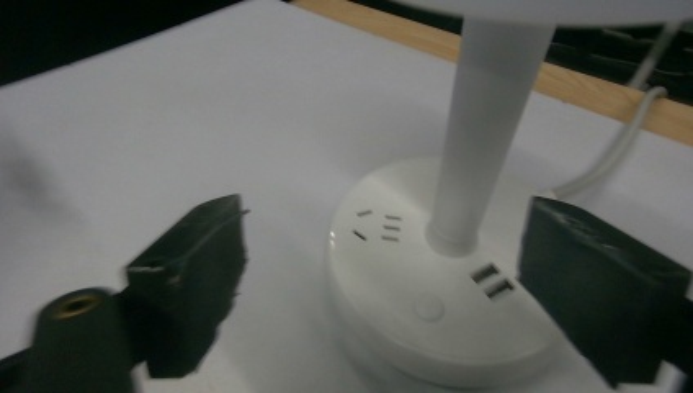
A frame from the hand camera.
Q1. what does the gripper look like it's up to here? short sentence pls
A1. It seems to be reaching toward the white round base with sockets, maybe to grip it or press something on it.

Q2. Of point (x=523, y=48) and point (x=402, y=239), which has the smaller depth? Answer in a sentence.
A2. It's point (x=523, y=48).

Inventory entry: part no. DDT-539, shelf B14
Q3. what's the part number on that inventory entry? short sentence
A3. The part number is DDT-539.

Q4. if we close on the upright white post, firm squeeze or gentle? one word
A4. Gentle

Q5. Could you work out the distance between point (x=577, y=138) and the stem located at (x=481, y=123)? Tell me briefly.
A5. Roughly 7.5 inches.

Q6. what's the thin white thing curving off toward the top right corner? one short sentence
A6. It's a white power cable.

